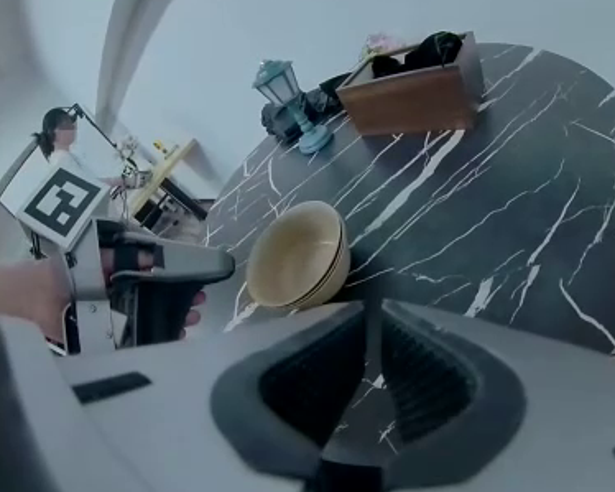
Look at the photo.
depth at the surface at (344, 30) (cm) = 51.9
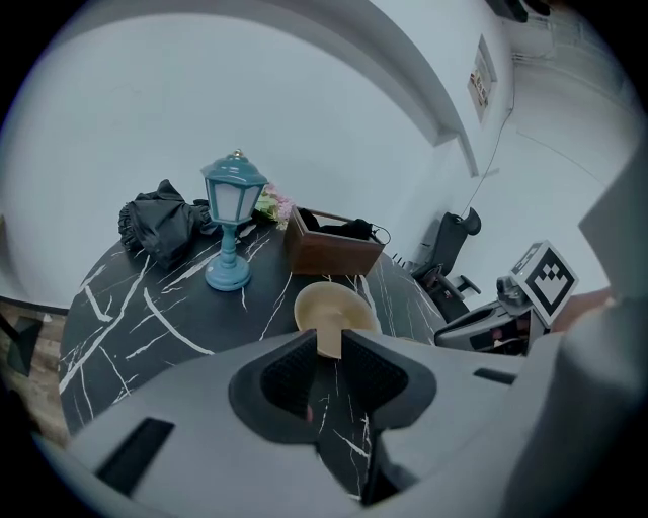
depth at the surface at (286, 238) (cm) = 35.6
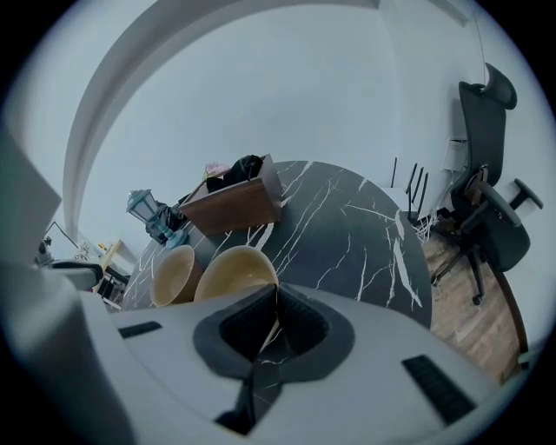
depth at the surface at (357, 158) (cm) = 53.2
